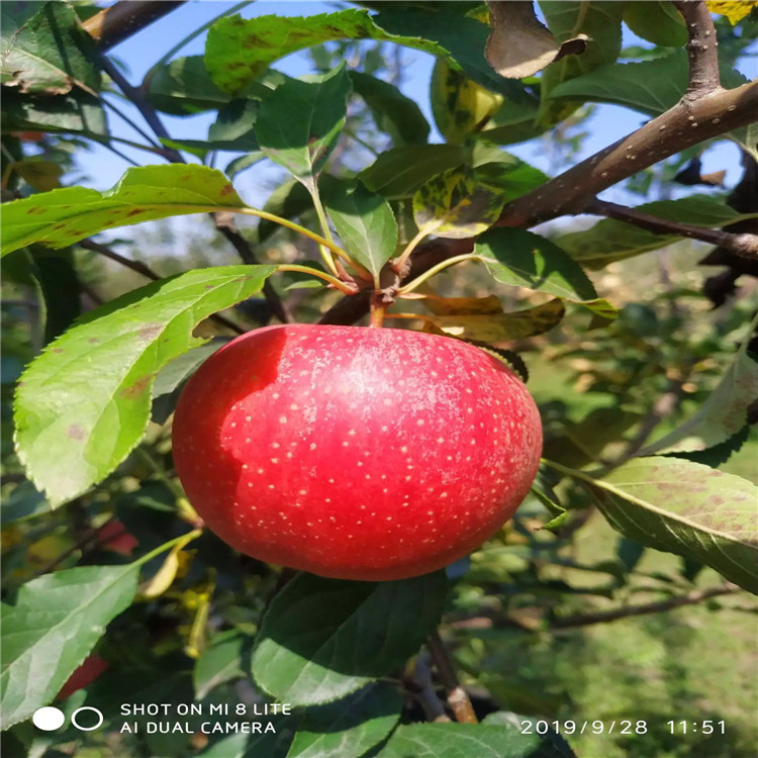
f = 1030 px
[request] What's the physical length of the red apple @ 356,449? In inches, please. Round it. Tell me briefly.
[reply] around 3 inches
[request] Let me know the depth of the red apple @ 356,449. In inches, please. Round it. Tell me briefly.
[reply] 9 inches, roughly.
